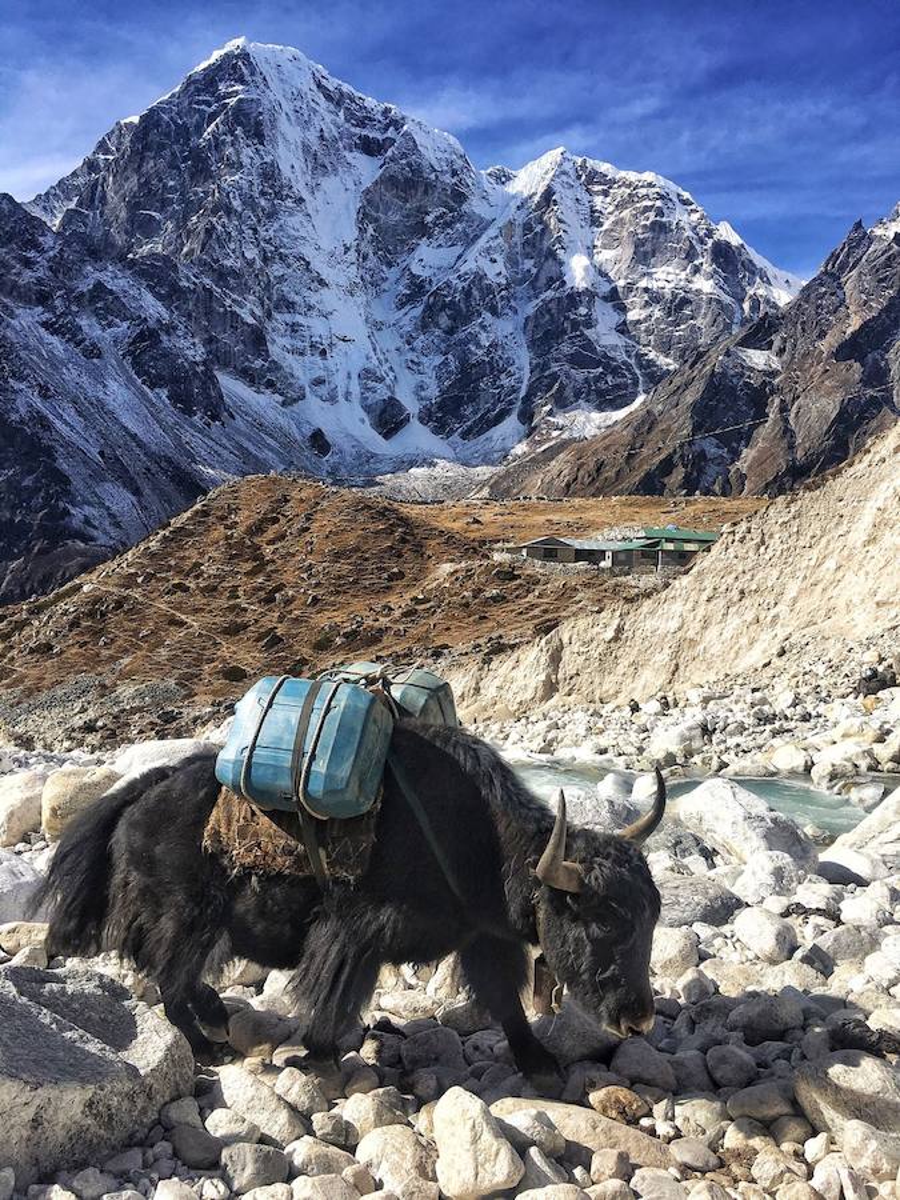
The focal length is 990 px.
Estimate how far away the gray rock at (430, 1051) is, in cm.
437.9
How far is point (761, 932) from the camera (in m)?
5.305
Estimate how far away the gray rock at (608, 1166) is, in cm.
337.5
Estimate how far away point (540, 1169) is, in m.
3.264
